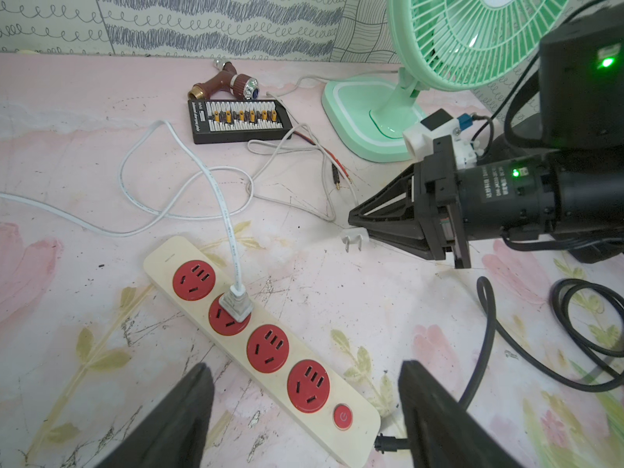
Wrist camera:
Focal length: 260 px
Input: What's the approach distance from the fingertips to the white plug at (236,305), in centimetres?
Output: Looks like 10.5 cm.
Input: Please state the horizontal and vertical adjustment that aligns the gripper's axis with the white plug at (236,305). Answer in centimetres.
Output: To line the gripper up with the white plug at (236,305) in its own frame, it should move 5.8 cm to the left and 6.4 cm down.
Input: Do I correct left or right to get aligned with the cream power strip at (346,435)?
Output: Confirmed: right.
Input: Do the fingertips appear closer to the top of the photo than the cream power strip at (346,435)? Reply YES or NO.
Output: YES.
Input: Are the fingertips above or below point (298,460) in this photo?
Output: In the photo, the fingertips are above point (298,460).
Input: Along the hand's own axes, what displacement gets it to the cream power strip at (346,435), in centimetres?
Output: The gripper should go 3.2 cm to the right, 14.8 cm down and 5.6 cm forward.
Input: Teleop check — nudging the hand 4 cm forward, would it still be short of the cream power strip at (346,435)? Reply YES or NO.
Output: YES.
